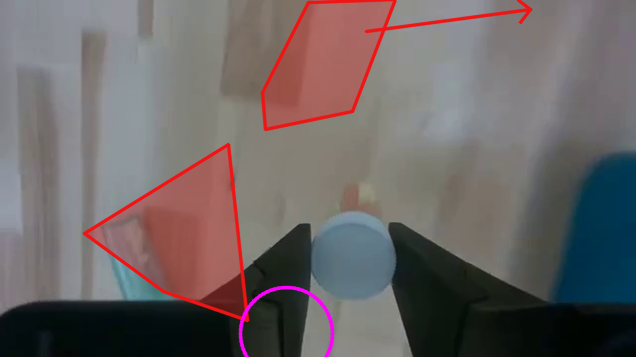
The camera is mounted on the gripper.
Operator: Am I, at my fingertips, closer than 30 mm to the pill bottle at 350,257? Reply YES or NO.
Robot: YES
